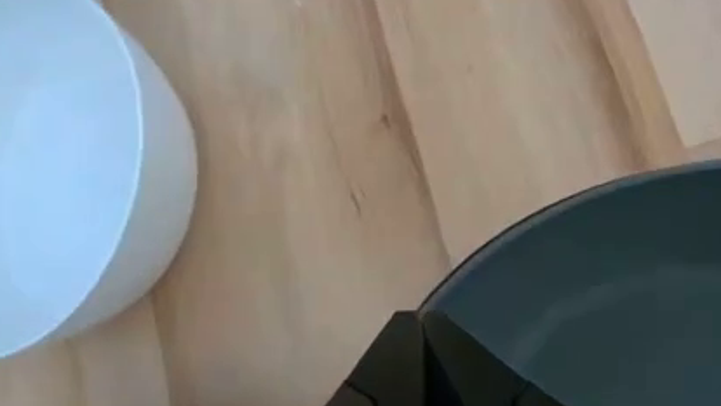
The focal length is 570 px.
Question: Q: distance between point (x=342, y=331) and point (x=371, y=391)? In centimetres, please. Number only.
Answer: 16.0

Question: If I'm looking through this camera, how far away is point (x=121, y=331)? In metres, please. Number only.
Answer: 0.266

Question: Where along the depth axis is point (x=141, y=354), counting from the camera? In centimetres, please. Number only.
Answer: 26.0

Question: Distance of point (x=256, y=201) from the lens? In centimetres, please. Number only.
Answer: 25.2

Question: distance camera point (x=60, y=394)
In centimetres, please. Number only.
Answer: 27.2

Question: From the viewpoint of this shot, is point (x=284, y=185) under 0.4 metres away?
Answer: yes

